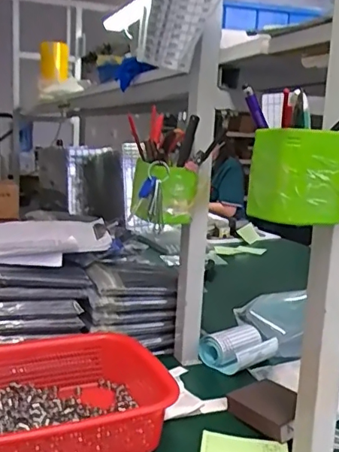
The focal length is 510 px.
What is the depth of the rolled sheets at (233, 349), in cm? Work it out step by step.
Endpoints: (201, 360), (277, 339)
Actual size: about 12.6 cm
Size in the image = sqrt((277 - 201)^2 + (360 - 339)^2) = 79 px
Distance = focal length * actual size / size in the image = 510 * 12.6 / 79 = 81.3 cm
